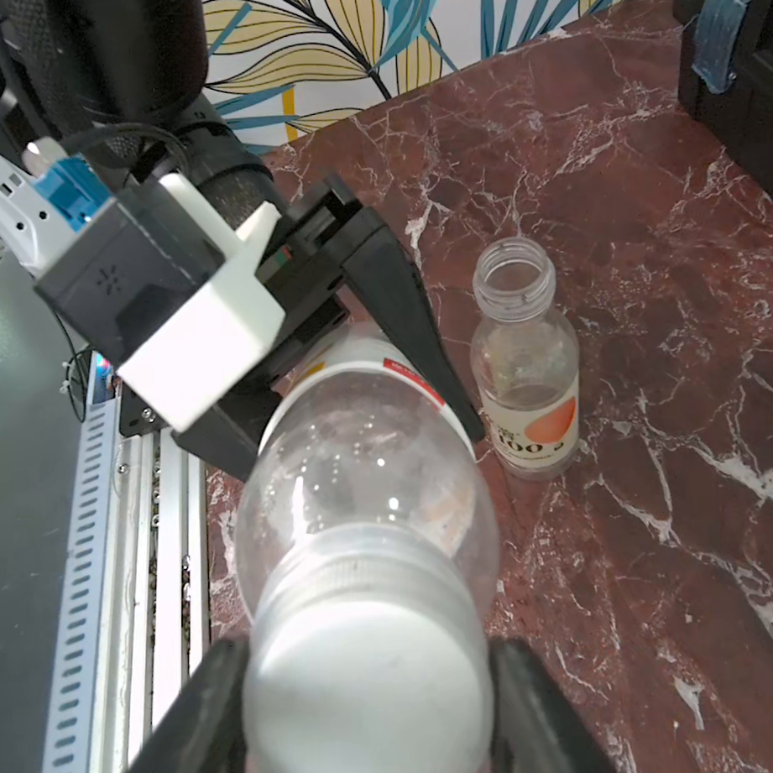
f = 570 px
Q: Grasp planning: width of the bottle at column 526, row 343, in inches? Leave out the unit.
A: 2.4
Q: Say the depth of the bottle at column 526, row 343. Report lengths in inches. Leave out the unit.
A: 12.2
